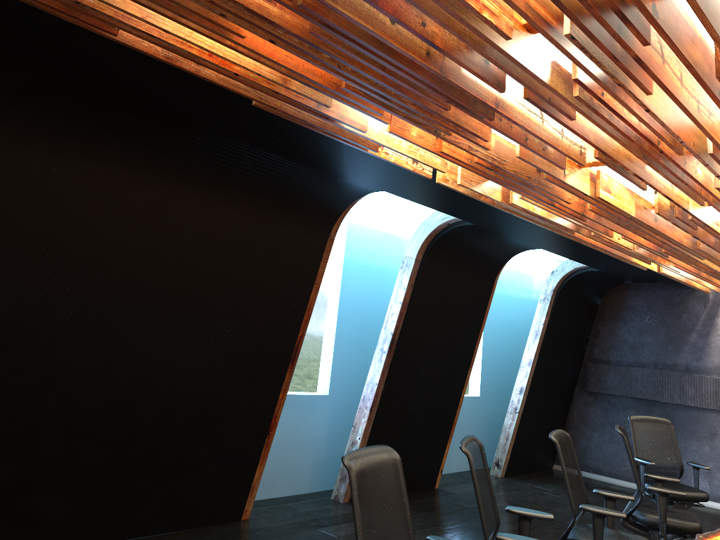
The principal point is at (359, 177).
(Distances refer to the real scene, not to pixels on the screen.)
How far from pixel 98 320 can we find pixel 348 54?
303 cm

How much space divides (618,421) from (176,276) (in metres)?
7.86

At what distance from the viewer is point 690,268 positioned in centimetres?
727

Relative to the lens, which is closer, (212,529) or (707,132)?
(707,132)

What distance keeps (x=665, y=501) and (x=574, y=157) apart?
337 centimetres

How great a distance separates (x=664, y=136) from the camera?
3.18 meters

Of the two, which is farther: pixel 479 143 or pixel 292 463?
pixel 292 463

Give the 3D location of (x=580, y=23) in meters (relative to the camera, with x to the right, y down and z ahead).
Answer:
(0.78, -0.54, 2.17)

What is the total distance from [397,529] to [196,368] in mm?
2558

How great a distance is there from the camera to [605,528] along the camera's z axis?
459 centimetres

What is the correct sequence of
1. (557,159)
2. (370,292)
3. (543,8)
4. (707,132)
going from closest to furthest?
(543,8) → (707,132) → (557,159) → (370,292)

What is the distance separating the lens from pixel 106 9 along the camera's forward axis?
8.18ft

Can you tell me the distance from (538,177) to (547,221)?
1227mm

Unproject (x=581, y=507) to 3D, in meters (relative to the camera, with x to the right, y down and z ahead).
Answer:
(1.51, 2.25, 4.20)

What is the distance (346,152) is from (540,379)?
252 inches

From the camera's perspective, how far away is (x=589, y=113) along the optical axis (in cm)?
300

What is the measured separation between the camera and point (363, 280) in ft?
25.9

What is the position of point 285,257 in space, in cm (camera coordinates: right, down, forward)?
(-67, 72, 553)

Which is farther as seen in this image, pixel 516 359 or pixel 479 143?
pixel 516 359

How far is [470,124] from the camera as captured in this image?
3.37 m

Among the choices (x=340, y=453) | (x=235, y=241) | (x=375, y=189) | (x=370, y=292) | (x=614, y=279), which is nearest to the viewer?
(x=235, y=241)

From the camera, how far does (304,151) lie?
4.58m

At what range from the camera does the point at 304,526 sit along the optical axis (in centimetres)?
571
